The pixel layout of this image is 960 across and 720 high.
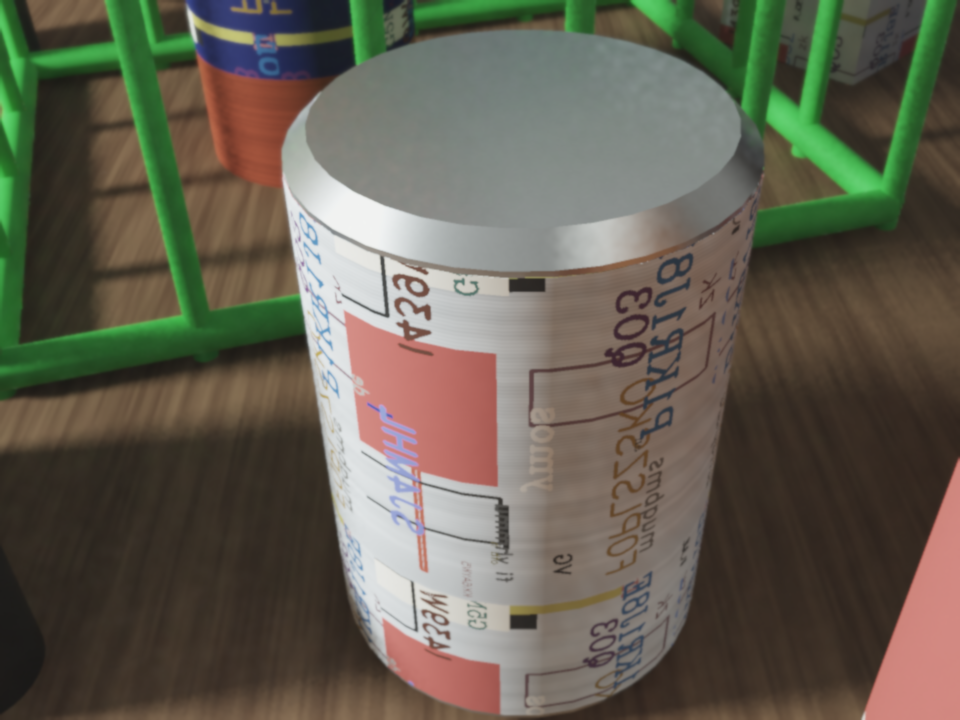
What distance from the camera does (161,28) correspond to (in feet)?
1.42

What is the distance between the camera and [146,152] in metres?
0.25

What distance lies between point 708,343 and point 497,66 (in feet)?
0.19

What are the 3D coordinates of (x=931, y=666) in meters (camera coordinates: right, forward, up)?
(0.053, 0.124, -0.036)

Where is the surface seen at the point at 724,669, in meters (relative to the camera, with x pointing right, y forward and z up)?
(0.049, 0.211, -0.062)

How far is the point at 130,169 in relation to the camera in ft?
1.24

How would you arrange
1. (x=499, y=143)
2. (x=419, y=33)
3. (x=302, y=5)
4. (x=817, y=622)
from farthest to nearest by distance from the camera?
(x=419, y=33)
(x=302, y=5)
(x=817, y=622)
(x=499, y=143)

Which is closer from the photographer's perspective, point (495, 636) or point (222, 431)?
point (495, 636)

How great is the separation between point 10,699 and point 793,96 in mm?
343

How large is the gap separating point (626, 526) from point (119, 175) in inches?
10.61

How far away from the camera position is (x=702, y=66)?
436 millimetres

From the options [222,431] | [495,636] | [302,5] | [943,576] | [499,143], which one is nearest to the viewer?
[943,576]

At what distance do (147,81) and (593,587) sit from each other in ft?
0.50

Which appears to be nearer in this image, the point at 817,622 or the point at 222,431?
the point at 817,622

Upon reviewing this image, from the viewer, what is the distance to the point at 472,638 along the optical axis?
0.18 meters

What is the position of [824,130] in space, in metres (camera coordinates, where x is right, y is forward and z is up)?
(0.119, 0.362, 0.079)

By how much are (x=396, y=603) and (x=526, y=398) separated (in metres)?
0.06

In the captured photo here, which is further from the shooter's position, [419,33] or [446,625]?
[419,33]

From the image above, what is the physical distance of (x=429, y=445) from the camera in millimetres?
158

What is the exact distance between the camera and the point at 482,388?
0.15m

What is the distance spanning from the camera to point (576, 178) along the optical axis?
14.5cm

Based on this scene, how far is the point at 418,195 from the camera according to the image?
142 mm

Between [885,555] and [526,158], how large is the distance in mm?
138
